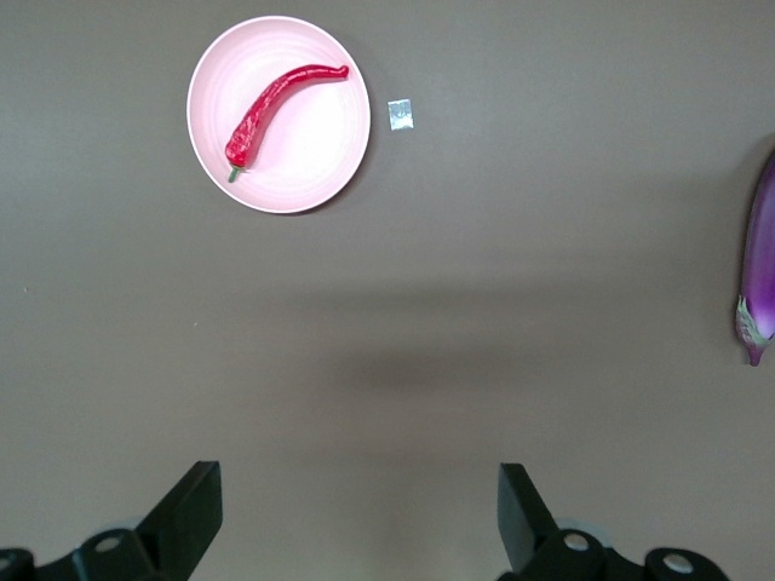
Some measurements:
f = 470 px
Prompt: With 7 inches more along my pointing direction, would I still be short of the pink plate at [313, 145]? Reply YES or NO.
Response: YES

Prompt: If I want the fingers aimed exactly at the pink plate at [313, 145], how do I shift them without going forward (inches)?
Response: Move 3.0 inches left and 7.7 inches up.

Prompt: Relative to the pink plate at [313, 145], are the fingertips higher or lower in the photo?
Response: The fingertips are lower in the photo.

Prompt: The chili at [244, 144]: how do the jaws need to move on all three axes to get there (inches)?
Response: That's 5.8 inches left, 7.6 inches up and 14.0 inches forward.

